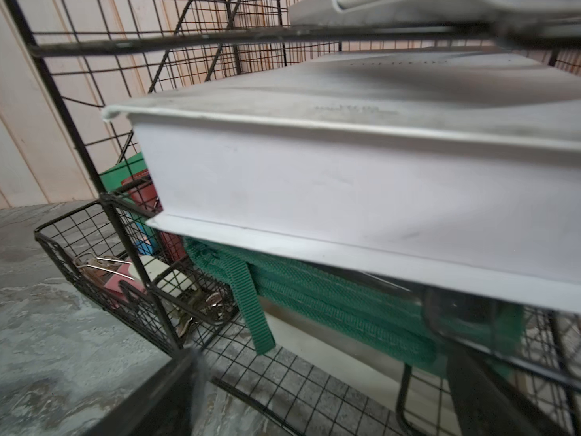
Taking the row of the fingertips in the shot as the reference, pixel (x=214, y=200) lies above it.
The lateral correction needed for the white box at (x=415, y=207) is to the right.
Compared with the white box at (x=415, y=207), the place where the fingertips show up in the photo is lower.
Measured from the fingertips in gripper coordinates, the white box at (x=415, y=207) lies 0.025 m to the right, 0.054 m up and 0.006 m forward.
